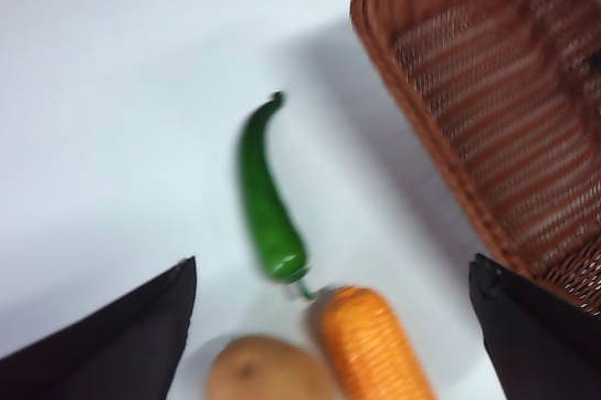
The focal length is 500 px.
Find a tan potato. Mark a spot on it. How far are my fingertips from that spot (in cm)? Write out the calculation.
Where the fingertips would meet: at (334, 273), depth ≈ 13.3 cm
Tan potato: at (267, 389), depth ≈ 24.9 cm
Forward = object depth - fingertip depth = 24.9 - 13.3 = 11.6 cm
Right of the fingertips ≈ -3.3 cm
Down from the fingertips ≈ 8.1 cm
Distance = sqrt(forward^2 + right^2 + down^2) = sqrt(11.6^2 + (-3.3)^2 + 8.1^2) = 14.5 cm
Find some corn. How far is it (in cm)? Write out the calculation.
Position in the image: (361, 334)
Edge pixels: (343, 387), (413, 353)
Span in pixels = sqrt((413 - 343)^2 + (387 - 353)^2) = 78 px
Physical span ≈ 4.6 cm
Distance = focal length * physical span / span in pixels = 500 * 4.6 / 78 = 29.5 cm
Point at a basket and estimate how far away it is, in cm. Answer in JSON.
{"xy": [555, 149], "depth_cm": 40.2}
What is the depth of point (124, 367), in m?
0.094
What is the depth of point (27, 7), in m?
0.383
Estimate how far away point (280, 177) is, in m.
0.387
